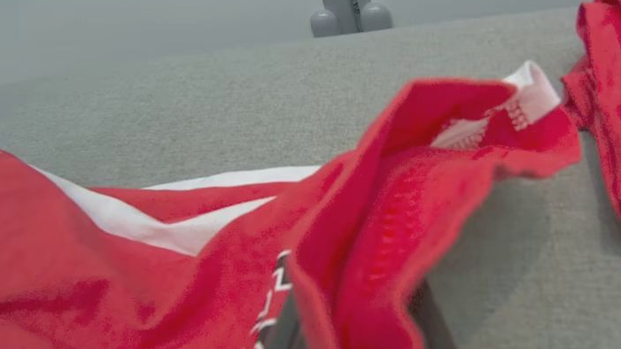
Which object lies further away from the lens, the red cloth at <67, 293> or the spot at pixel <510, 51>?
The spot at pixel <510, 51>, I'd say.

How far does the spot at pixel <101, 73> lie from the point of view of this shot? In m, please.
The spot at pixel <101, 73> sits about 0.370 m away.

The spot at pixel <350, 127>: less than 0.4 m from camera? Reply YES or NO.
YES.

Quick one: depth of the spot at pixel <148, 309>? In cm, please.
14.1 cm, roughly.

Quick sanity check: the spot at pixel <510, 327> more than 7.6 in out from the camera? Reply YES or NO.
NO.

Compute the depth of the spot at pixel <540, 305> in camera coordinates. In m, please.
Depth: 0.132 m.

